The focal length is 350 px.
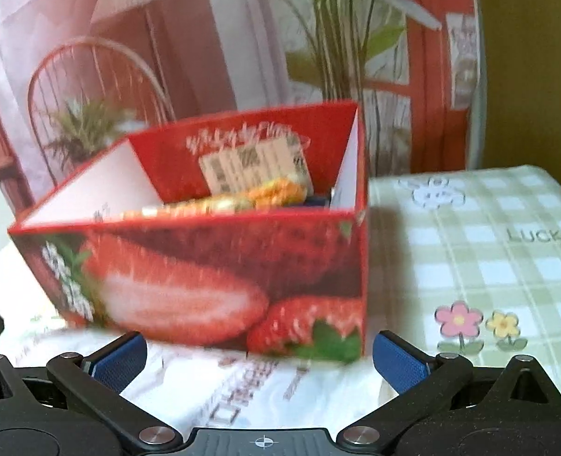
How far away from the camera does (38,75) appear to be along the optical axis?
1.958 feet

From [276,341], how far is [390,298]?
118 mm

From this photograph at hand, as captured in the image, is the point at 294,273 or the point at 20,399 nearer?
the point at 20,399

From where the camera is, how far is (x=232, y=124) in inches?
16.45

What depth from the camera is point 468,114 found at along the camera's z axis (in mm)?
490

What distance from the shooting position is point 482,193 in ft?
1.403

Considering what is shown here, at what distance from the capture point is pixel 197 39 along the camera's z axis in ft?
1.691

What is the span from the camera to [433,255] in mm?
343

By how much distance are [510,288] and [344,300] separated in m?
0.194

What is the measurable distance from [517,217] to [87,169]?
1.783 feet

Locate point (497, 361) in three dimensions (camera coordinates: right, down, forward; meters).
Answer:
(0.175, 0.102, 0.223)

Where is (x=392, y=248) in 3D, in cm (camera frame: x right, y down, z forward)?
(12.2, 2.1, 36.5)

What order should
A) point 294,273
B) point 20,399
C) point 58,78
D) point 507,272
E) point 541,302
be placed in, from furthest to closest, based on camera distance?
point 58,78
point 507,272
point 541,302
point 294,273
point 20,399

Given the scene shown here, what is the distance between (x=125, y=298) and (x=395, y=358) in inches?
9.19

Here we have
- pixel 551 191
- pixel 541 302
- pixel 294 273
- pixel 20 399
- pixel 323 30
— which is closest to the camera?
pixel 20 399

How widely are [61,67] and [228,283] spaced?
2.198ft

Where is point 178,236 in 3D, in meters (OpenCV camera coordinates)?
(-0.064, 0.005, 0.214)

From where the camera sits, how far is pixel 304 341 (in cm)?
24.9

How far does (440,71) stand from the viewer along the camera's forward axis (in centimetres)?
46.6

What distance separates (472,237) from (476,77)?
272 millimetres

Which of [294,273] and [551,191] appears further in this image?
[551,191]

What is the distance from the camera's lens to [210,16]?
0.489m

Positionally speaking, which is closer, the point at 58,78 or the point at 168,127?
the point at 168,127
